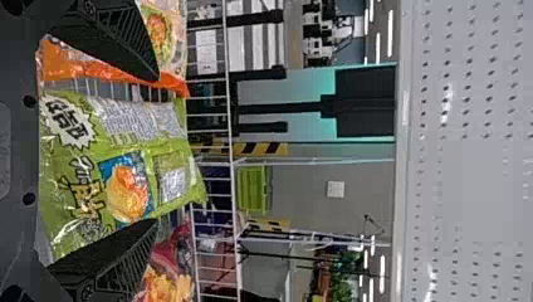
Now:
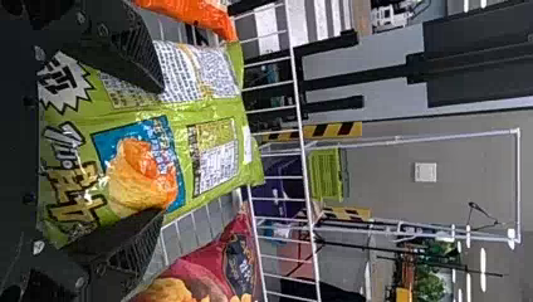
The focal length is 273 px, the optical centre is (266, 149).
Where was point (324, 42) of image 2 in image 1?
[257, 72]
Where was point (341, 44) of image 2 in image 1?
[271, 76]
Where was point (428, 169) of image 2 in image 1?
[338, 187]
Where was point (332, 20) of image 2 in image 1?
[267, 46]
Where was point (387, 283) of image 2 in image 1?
[305, 291]
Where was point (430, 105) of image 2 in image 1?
[339, 135]
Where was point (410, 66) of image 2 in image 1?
[324, 103]
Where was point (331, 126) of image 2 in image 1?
[259, 145]
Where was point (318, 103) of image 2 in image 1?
[249, 125]
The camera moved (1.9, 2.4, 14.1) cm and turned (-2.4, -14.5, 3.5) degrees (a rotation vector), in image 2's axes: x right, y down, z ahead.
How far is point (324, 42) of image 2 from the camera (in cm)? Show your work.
Match in image 1: (257, 72)
Lens distortion: small
Without the rotation = (257, 72) rotated by (2.4, 14.5, -3.5) degrees = (322, 56)
Disparity in y = 56 − 42 = 14 px
Pixels from centre = 56 − 149 = -93 px
Depth = (focal length × move down − pixels from centre × move ahead) / disparity = (273 × 2.4 − (-93) × 14.1) / 14 = (655.2 − (-1311.3)) / 14 = 1966.5 / 14 = 140.5 cm
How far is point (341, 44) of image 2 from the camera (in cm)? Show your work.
Match in image 1: (271, 76)
Lens distortion: small
Without the rotation = (271, 76) rotated by (2.4, 14.5, -3.5) degrees = (337, 58)
Disparity in y = 58 − 44 = 14 px
Pixels from centre = 58 − 149 = -91 px
Depth = (focal length × move down − pixels from centre × move ahead) / disparity = (273 × 2.4 − (-91) × 14.1) / 14 = (655.2 − (-1283.1)) / 14 = 1938.3 / 14 = 138.4 cm
